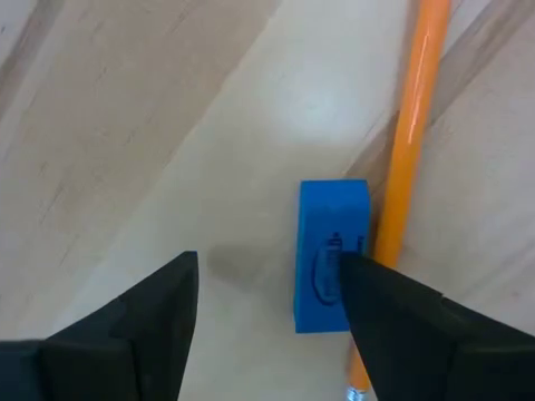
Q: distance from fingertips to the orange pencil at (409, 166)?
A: about 4.9 centimetres
